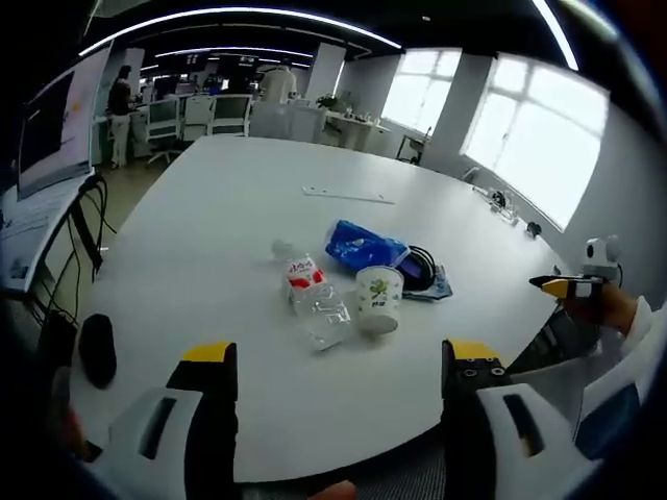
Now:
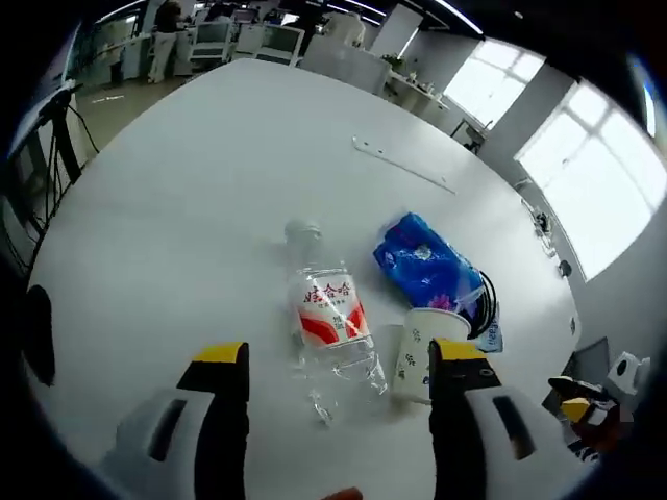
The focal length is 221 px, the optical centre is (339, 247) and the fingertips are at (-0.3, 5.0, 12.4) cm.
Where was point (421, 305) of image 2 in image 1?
[363, 269]
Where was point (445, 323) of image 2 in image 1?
[379, 273]
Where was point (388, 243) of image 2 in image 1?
[334, 242]
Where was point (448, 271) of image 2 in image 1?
[381, 250]
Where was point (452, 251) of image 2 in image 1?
[379, 236]
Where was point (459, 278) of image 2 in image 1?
[390, 252]
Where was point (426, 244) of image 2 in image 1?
[360, 237]
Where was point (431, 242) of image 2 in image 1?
[361, 234]
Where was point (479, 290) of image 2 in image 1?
[405, 252]
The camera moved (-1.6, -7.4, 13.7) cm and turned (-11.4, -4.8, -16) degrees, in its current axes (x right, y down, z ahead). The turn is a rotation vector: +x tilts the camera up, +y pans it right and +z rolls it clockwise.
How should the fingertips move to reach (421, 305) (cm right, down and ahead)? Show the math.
In image 1: (363, 269)
Lens distortion: too large to triangulate
Depth ≈ 21.9 cm
Right of the camera ≈ 8.8 cm
Down from the camera ≈ 6.2 cm
From the fingertips = (right, down, depth) − fingertips = (8.8, 6.2, 21.9) − (-0.3, 5.0, 12.4) = (9.1, 1.2, 9.5) cm
Between the fingers? no
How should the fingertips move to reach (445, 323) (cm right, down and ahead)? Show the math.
In image 1: (379, 273)
Lens distortion: too large to triangulate
Depth ≈ 17.0 cm
Right of the camera ≈ 9.3 cm
Down from the camera ≈ 6.7 cm
From the fingertips = (right, down, depth) − fingertips = (9.3, 6.7, 17.0) − (-0.3, 5.0, 12.4) = (9.6, 1.7, 4.6) cm
Between the fingers? no
